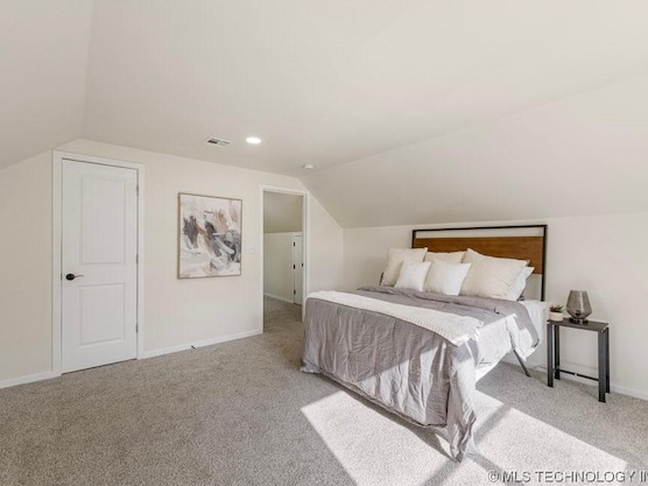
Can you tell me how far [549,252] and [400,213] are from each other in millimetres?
1778

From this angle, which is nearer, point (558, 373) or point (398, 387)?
point (398, 387)

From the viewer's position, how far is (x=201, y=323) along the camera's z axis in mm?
3883

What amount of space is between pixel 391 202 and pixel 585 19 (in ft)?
9.42

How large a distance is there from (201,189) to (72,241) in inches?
54.2

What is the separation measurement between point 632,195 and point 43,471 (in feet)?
14.7

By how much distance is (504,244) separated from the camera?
3.43 metres

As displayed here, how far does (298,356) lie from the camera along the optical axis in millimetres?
3542

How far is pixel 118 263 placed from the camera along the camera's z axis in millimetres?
3327

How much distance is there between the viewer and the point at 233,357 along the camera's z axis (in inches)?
137

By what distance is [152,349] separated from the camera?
3.53 meters

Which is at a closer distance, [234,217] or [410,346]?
[410,346]

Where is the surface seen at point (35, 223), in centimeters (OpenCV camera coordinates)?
(-265, -18, 290)

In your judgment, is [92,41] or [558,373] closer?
[92,41]

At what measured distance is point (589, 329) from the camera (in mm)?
2532

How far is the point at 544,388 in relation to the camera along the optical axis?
2.70 metres

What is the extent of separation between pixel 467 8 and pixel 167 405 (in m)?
3.14

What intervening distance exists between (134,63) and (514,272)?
341cm

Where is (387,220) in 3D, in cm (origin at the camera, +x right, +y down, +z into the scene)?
(94, -33, 465)

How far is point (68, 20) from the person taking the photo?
1389 millimetres

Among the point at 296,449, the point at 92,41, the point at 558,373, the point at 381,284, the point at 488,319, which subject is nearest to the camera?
the point at 92,41

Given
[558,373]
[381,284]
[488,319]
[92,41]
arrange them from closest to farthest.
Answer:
[92,41]
[488,319]
[558,373]
[381,284]

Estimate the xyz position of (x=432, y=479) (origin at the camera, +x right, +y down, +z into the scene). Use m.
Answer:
(0.58, 1.26, 1.68)
